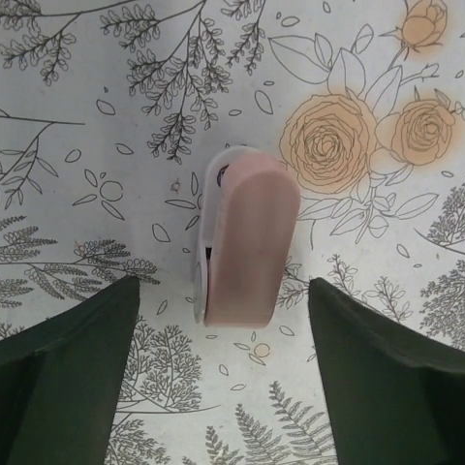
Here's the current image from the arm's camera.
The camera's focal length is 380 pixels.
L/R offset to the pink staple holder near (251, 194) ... 0.01 metres to the right
